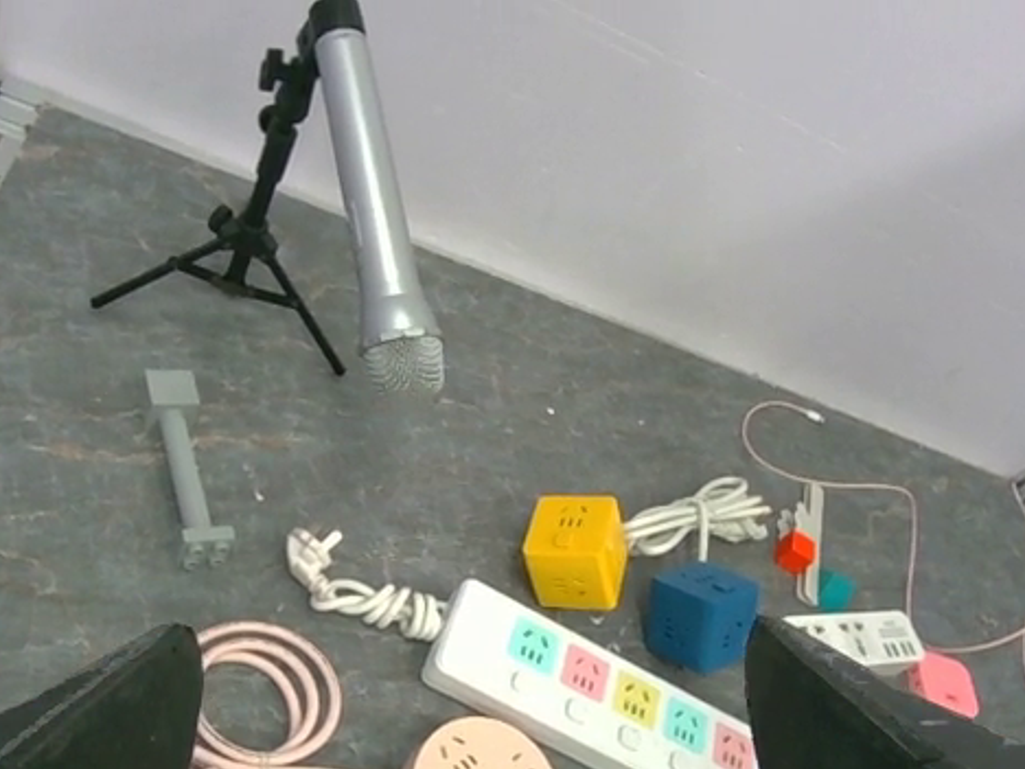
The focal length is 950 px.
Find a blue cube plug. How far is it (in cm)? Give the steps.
Position in the image: (701, 599)
Edge pixels: (683, 667), (714, 567)
Apparent size = sqrt((714 - 683)^2 + (667 - 567)^2) = 105 px
Actual size: about 7.8 cm
Depth = focal length * actual size / apparent size = 950 * 7.8 / 105 = 70.6 cm
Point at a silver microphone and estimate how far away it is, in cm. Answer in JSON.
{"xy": [399, 331], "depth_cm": 52.3}
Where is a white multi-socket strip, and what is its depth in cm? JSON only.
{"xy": [539, 678], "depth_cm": 63.6}
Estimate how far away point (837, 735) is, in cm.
11.1
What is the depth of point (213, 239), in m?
0.690
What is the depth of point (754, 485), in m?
0.901
